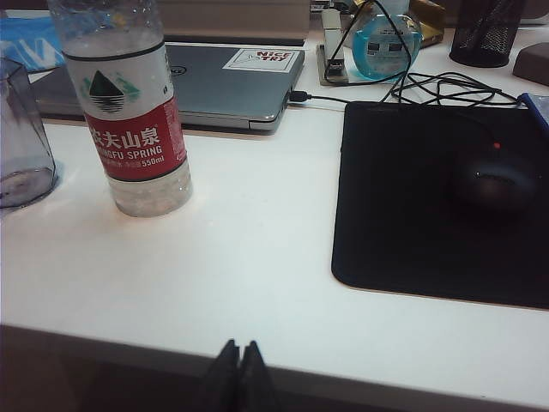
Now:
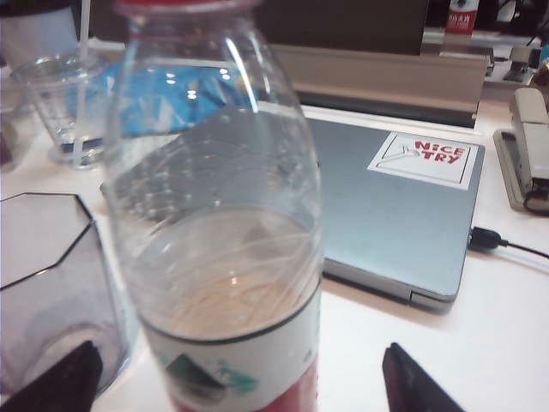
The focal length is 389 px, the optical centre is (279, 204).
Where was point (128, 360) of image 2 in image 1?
[59, 181]
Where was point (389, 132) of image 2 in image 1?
[239, 48]
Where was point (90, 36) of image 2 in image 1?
out of view
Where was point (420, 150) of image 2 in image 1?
[260, 56]
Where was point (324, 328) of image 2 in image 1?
[196, 150]
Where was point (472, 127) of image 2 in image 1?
[301, 46]
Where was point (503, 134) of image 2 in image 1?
[320, 46]
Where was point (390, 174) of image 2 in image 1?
[238, 69]
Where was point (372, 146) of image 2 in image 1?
[227, 56]
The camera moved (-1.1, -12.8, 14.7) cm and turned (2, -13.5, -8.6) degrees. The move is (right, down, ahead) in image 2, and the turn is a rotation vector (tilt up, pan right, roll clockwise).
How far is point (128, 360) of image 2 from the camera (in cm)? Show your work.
In image 1: (59, 181)
Lens distortion: small
Corrected for the turn = (59, 181) rotated by (-2, 13.5, 8.6) degrees = (172, 173)
Disparity in y = 173 − 360 = -187 px
Pixels from centre = 173 − 204 = -31 px
Depth = (focal length × move down − pixels from centre × move ahead) / disparity = (389 × (-12.8) − (-31) × 14.7) / (-187) = (-4979.2 − (-455.7)) / (-187) = -4523.5 / (-187) = 24.2 cm
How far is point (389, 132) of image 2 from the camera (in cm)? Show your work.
In image 1: (239, 48)
Lens distortion: small
Corrected for the turn = (239, 48) rotated by (-2, 13.5, 8.6) degrees = (354, 65)
Disparity in y = 65 − 132 = -67 px
Pixels from centre = 65 − 204 = -139 px
Depth = (focal length × move down − pixels from centre × move ahead) / disparity = (389 × (-12.8) − (-139) × 14.7) / (-67) = (-4979.2 − (-2043.3)) / (-67) = -2935.9 / (-67) = 43.8 cm
